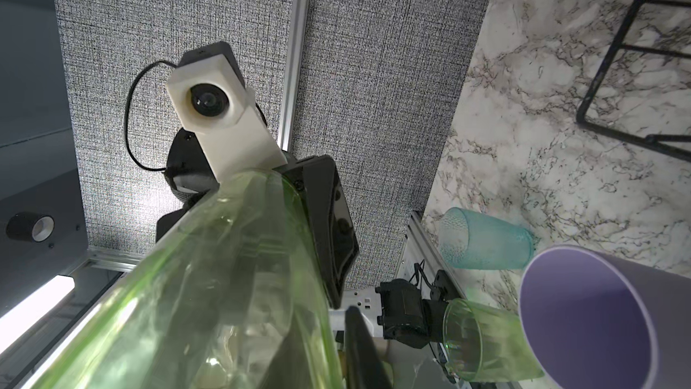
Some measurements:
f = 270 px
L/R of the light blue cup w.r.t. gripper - right
